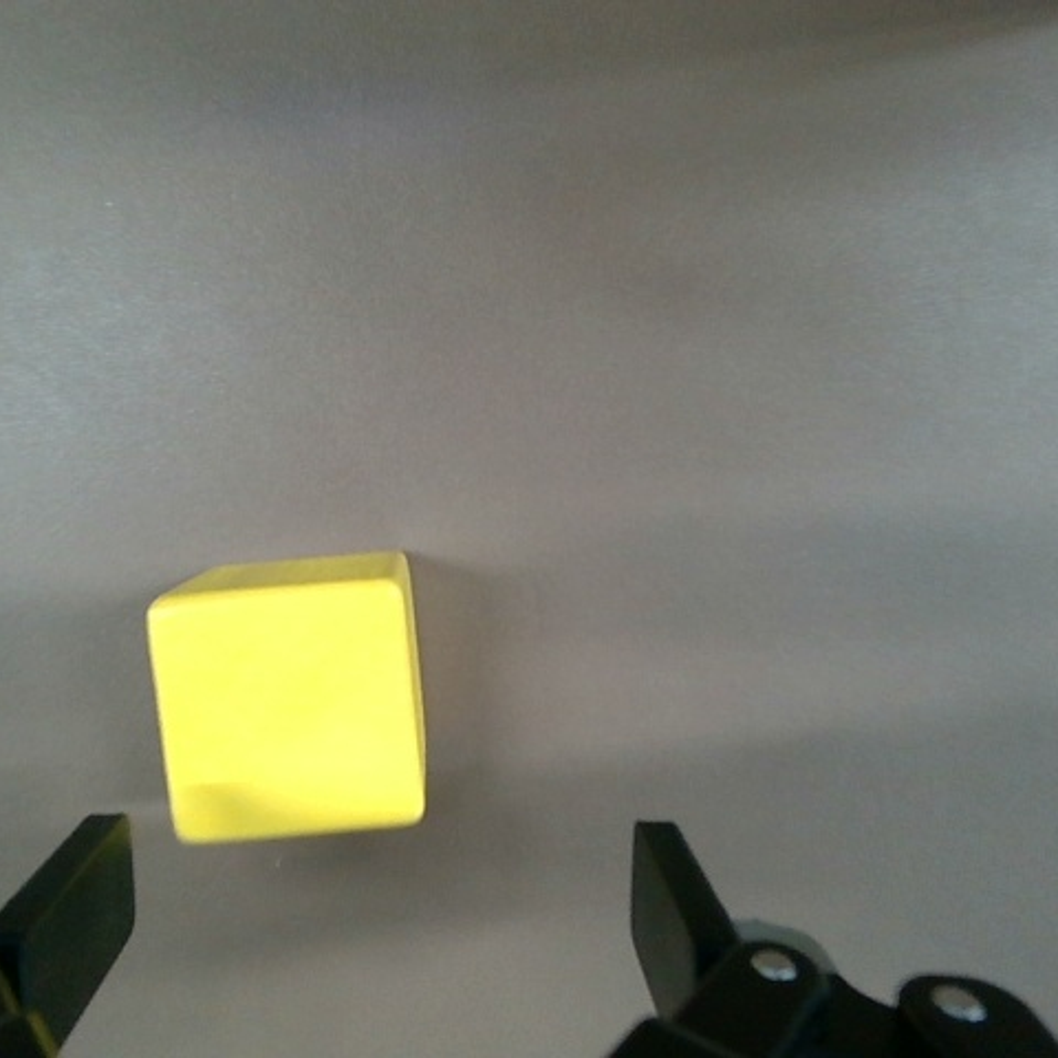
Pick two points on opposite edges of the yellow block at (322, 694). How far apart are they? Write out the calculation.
Real span ≈ 5.0 cm
Opposite edges: (159, 710), (420, 686)
Apparent span = √((420 − 159)² + (710 − 686)²) = 262 px
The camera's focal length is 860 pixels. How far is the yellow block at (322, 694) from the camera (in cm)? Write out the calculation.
Distance = focal length × real span ÷ apparent span = 860 × 5.0 ÷ 262 = 16.4 cm
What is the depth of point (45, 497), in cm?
20.7
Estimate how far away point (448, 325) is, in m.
0.204
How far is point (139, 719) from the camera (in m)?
0.213
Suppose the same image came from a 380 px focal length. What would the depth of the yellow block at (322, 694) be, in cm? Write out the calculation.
Distance = focal length × real span ÷ apparent span = 380 × 5.0 ÷ 262 = 7.3 cm
